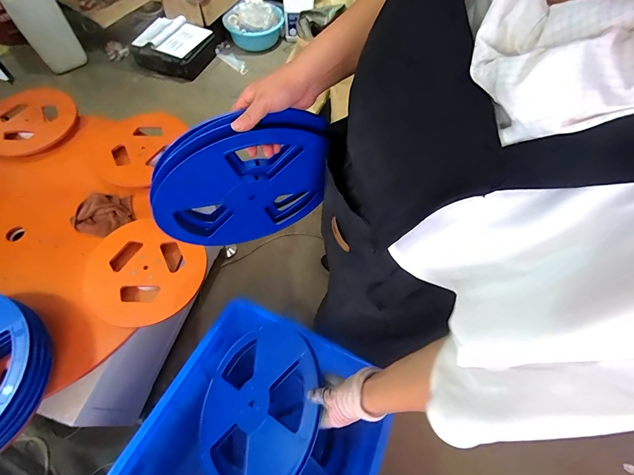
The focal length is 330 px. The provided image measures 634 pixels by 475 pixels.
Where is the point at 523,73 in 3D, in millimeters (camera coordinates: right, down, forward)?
(98, -77, 163)

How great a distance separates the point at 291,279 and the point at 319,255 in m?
0.150

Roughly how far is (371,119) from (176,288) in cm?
60.6

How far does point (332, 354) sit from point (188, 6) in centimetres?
209.0

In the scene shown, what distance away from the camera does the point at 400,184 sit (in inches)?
10.27

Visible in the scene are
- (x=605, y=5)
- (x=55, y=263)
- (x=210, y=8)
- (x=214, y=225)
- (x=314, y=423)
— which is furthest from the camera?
(x=210, y=8)

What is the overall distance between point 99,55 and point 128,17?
0.297 m

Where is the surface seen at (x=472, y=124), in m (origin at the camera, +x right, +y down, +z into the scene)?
(0.096, -0.070, 0.211)

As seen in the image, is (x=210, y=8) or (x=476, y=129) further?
(x=210, y=8)

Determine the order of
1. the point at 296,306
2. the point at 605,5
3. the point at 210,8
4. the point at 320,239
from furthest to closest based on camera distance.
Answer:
the point at 210,8 → the point at 320,239 → the point at 296,306 → the point at 605,5

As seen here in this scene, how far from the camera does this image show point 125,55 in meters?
2.075

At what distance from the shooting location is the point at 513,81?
166mm

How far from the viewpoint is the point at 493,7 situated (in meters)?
0.184

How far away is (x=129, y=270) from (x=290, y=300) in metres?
0.607

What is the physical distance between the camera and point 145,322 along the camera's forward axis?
690 millimetres

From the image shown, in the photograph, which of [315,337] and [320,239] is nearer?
[315,337]

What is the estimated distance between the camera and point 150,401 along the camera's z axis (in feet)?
3.382

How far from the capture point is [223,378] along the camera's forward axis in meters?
0.728

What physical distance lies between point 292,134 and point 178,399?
662 millimetres

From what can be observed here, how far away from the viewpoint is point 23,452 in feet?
3.159

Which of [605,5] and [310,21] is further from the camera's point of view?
[310,21]

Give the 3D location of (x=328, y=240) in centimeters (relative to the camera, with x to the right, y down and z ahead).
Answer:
(1.8, 0.7, 53.1)

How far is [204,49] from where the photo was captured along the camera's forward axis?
194.9 centimetres
